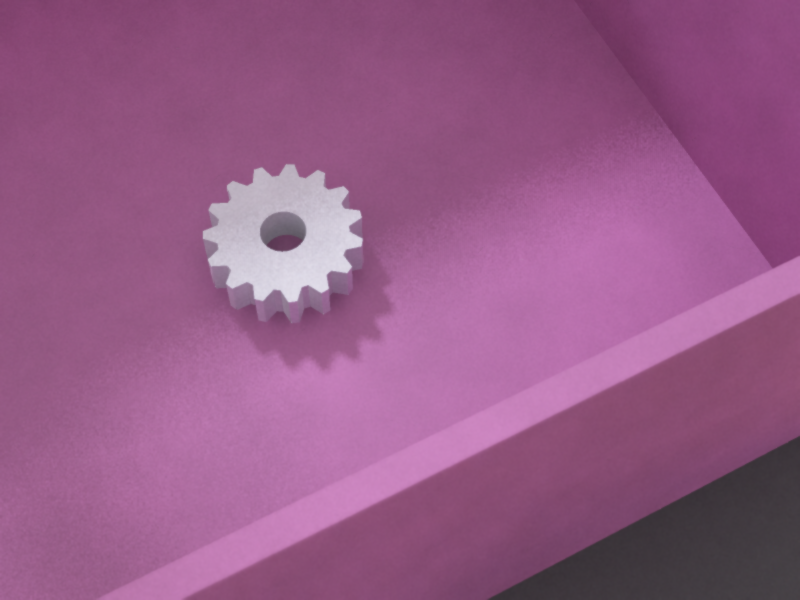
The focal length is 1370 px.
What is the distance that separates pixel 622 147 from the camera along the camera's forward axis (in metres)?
0.433

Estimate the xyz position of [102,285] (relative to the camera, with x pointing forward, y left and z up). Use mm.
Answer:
(409, 88, 4)

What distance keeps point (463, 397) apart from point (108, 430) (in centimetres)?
10.1

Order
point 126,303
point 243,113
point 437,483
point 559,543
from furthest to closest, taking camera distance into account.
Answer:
1. point 243,113
2. point 126,303
3. point 559,543
4. point 437,483

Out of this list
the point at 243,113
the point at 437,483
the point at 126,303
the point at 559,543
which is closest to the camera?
the point at 437,483

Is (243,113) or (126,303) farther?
(243,113)

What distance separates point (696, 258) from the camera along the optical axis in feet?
1.359

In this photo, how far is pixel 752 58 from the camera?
37.4 centimetres

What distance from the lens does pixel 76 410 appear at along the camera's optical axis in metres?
0.390

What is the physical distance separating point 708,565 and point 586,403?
0.416 feet

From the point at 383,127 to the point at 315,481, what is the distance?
0.120 metres

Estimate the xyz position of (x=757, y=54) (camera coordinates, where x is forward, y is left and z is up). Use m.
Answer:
(0.371, -0.096, 0.066)

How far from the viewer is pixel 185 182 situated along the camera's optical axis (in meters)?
0.426

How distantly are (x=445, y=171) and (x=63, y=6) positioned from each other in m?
0.142

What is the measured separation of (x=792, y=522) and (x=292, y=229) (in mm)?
167

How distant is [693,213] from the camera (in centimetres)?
42.2

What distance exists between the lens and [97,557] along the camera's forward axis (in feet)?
1.214

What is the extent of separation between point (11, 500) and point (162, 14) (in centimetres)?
17.2

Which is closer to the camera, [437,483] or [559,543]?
[437,483]

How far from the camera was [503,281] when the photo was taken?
410mm

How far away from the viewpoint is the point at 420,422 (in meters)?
0.389

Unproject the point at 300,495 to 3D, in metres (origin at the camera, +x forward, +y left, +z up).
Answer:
(0.379, 0.027, -0.054)
